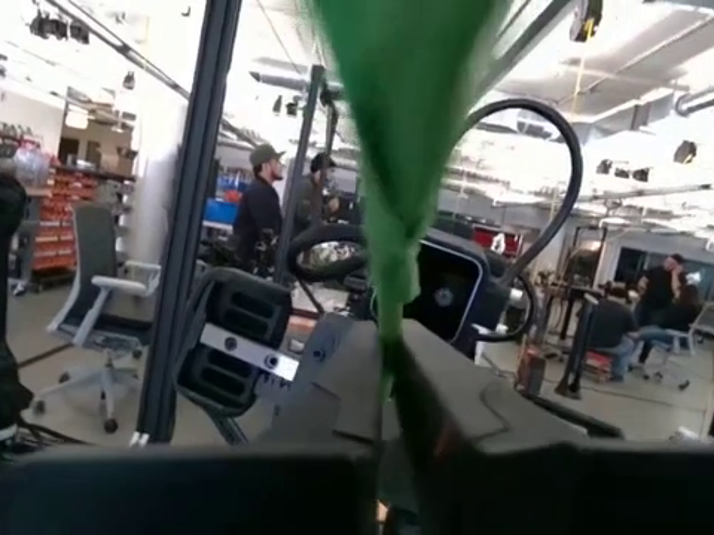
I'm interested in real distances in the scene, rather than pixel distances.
point <423, 318> ↔ point <565, 268> distance - 5.31 meters
point <116, 164> or point <423, 318> nearer camera - point <423, 318>
camera-to-point <655, 51> distance - 3.68 meters
viewer distance to point <116, 124> - 4.66 meters
closer one (point <565, 268>, point <671, 418>) - point <671, 418>
lens-to-point <101, 404> distance - 2.65 meters
point <116, 164> / point <671, 418> distance - 5.56 meters
